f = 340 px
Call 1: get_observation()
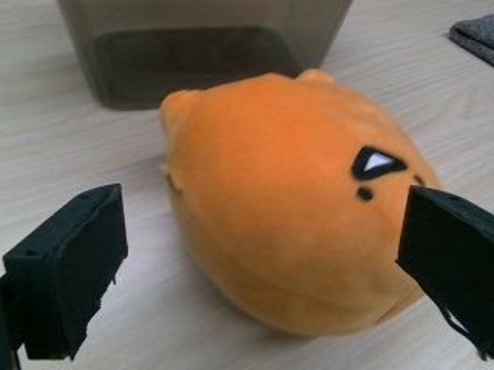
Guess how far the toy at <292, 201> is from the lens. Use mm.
125 mm
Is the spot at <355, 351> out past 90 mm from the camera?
yes
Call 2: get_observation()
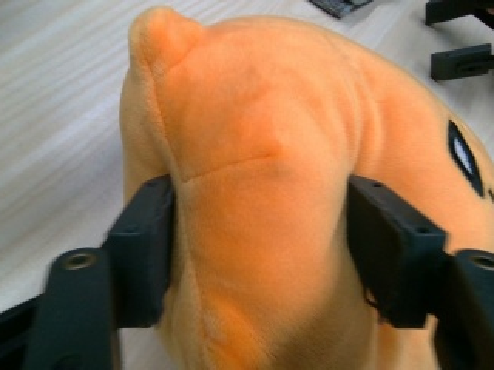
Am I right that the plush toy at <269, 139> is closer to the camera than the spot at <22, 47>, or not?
yes
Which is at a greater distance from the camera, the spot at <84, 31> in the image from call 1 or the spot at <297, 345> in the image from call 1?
the spot at <84, 31> in the image from call 1
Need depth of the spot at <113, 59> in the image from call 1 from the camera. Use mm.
229 mm
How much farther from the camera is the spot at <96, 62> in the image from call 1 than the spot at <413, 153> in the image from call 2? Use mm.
117 mm
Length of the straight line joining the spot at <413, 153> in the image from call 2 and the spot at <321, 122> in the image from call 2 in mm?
38 mm
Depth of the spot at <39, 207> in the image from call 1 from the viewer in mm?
204 mm
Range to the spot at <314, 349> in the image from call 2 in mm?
79 mm
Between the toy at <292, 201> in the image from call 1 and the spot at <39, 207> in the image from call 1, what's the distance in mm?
167 mm
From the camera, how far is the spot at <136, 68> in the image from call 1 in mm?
239 mm
